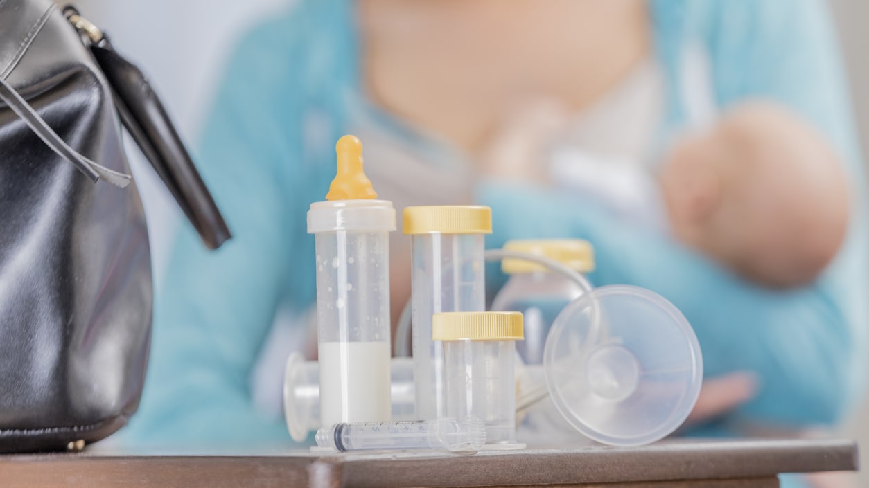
When the yellow screw lid at column 551, row 251 and the clear plastic funnel at column 623, row 365 are compared by distance to the camera, the closer is the clear plastic funnel.
Measured along its longest side, the yellow screw lid at column 551, row 251 is about 5.0 centimetres.
The clear plastic funnel at column 623, row 365 has a width of 6.8 centimetres.
Looking at the baby bottle at column 352, row 292 and the baby, the one further back is the baby.
End to end, the baby bottle at column 352, row 292 spans about 12.1 centimetres.
